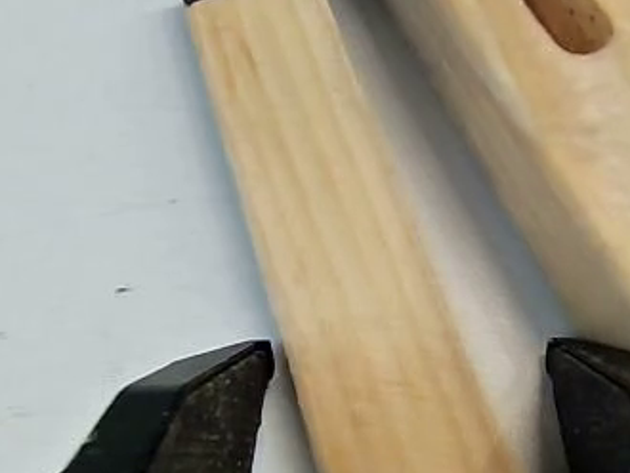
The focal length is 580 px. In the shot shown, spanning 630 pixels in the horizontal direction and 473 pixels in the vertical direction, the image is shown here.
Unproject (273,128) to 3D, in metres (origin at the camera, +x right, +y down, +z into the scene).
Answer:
(-0.007, -0.020, 0.113)

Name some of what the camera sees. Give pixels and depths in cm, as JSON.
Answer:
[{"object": "crossbar", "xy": [338, 304], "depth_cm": 9.2}]

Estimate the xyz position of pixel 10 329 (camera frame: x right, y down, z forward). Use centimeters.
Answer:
(-5.4, 1.7, 11.0)

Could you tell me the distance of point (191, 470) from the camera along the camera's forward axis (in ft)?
0.226

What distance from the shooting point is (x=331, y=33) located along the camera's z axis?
120 millimetres

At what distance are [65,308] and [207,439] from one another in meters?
0.049

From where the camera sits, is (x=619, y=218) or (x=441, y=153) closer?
(x=619, y=218)

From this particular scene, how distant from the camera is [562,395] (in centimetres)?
8.3

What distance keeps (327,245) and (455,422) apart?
36 mm

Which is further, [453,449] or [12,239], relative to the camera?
[12,239]

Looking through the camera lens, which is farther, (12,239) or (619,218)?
(12,239)

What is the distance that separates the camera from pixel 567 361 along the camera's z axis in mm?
80

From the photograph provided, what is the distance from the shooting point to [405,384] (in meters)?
0.083

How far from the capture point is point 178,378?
77mm

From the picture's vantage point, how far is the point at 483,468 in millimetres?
81

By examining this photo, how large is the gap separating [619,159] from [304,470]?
0.232ft

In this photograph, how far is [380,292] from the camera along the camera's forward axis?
0.091m

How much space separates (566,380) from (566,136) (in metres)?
0.038
